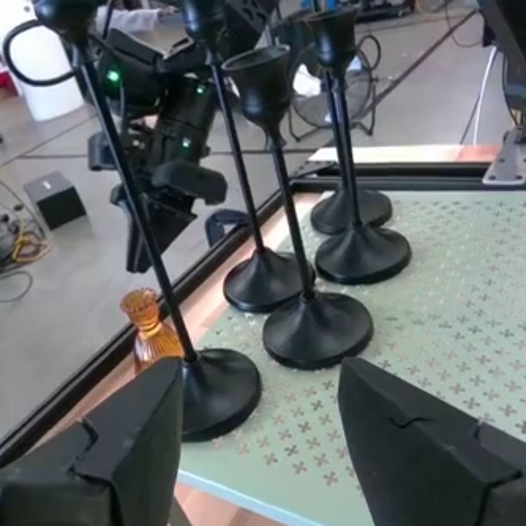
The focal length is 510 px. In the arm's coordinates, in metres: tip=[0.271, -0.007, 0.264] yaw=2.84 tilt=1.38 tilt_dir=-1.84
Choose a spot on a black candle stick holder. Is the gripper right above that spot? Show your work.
Black candle stick holder: at (318, 329)
Where the gripper would land: below the image
Gap right in the image: about 0.032 m
Gap up in the image: about 0.164 m
Image right, in the arm's axes = (cos(yaw), sin(yaw)) = (cos(2.84), sin(2.84)) = (-0.955, 0.297)
Image up, in the arm's axes = (-sin(yaw), cos(yaw)) = (-0.297, -0.955)
Move = gap right * image right + gap up * image up = 0.032 * (-0.955, 0.297) + 0.164 * (-0.297, -0.955) = (-0.079, -0.147) m
Goal = tip + move = (0.271, -0.007) + (-0.079, -0.147) = (0.192, -0.154) m
Length of the move = sqrt((-0.079)^2 + (-0.147)^2) = 0.167 m
Lined up (within 0.02 m)? 0.167 >= 0.02, so no
